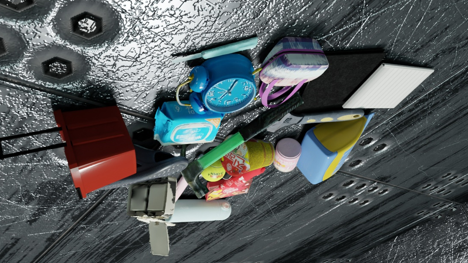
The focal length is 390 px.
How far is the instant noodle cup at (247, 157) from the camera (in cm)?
97.0
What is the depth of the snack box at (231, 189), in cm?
116.4
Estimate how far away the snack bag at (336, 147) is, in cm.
106.7
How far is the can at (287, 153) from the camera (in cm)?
105.0
